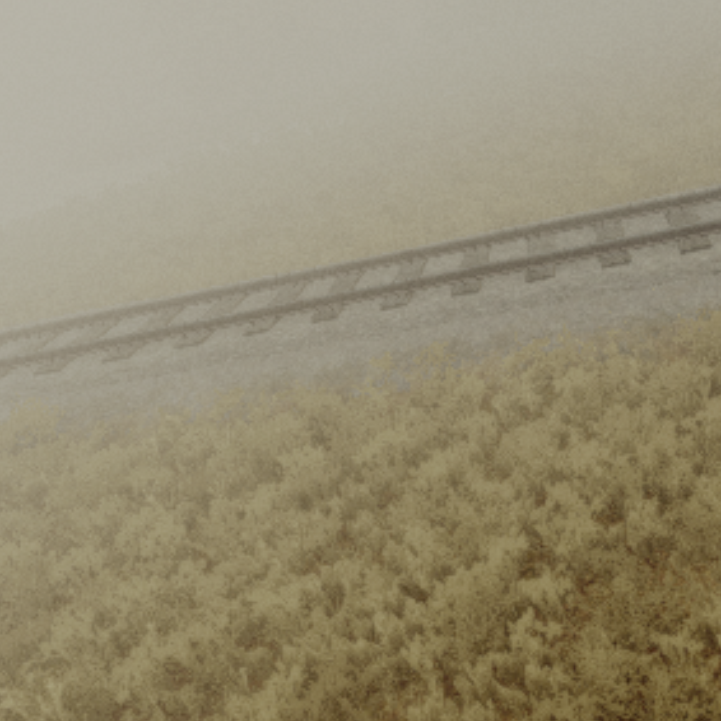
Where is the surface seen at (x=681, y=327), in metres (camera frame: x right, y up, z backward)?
(3.88, 0.40, -9.39)

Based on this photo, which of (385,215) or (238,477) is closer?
(238,477)

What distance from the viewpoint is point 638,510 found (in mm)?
6613

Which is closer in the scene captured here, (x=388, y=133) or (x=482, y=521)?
(x=482, y=521)

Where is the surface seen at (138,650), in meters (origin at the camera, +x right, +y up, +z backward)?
(-1.69, -2.28, -6.65)

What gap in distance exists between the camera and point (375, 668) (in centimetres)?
618

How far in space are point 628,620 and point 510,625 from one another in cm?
85

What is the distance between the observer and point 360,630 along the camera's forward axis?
6.48 m

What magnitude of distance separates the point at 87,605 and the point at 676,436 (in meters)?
5.82

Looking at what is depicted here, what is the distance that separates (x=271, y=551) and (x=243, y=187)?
70.6 feet

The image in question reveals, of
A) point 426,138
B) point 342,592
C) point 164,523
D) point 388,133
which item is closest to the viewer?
point 342,592

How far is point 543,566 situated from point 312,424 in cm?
425

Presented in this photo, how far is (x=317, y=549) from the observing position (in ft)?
26.9

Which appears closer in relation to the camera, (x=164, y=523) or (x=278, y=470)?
(x=164, y=523)

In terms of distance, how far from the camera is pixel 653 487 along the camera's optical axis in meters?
7.03

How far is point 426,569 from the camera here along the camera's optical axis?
688cm

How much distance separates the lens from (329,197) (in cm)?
2159

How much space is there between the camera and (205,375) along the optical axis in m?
12.0

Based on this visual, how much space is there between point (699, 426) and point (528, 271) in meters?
4.18

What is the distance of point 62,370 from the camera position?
44.8 feet

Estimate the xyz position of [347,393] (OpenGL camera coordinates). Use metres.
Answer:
(-0.11, -0.43, -10.65)

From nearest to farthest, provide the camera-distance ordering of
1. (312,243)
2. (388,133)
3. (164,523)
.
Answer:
(164,523) < (312,243) < (388,133)
